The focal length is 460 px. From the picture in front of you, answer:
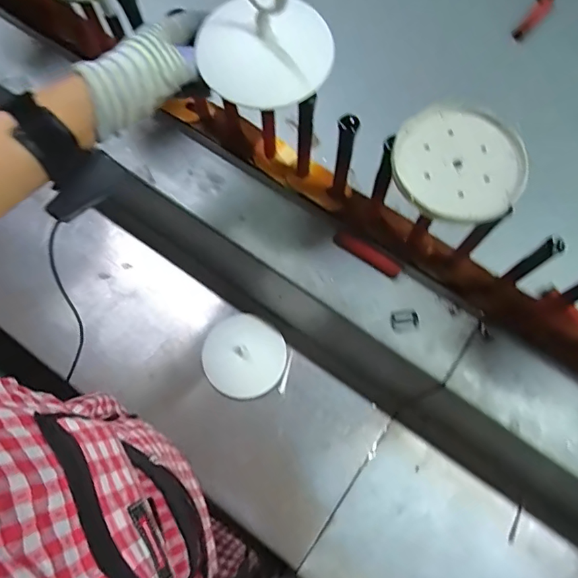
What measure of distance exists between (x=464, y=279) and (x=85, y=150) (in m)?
0.412

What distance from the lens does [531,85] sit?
81.2 cm

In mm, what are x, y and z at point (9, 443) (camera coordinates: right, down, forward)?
(-146, 80, 240)

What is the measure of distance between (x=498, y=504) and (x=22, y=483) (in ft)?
2.074

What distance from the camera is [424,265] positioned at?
541 millimetres

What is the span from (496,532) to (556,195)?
22.14 inches

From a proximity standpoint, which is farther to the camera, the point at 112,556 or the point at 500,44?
the point at 500,44

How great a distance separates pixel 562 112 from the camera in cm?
80.4

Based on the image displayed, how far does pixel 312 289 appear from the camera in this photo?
55.9cm

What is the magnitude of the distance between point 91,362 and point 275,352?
27.8 centimetres

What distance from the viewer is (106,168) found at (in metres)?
0.395

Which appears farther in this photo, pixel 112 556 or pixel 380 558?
pixel 380 558

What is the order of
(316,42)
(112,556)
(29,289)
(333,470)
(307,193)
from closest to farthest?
(112,556), (316,42), (307,193), (333,470), (29,289)

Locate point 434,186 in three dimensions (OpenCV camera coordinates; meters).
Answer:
(0.123, -0.087, 0.391)

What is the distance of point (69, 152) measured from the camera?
38.5cm

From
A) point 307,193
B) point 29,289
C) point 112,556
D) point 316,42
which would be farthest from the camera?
point 29,289

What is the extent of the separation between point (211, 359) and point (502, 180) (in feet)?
1.490

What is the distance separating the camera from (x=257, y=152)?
58.8 cm

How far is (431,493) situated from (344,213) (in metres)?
0.410

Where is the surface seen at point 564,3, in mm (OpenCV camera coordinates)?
(449, -466, 754)

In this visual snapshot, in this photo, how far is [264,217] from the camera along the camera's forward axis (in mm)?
589

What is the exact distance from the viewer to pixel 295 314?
0.699m

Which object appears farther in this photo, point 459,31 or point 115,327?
point 459,31
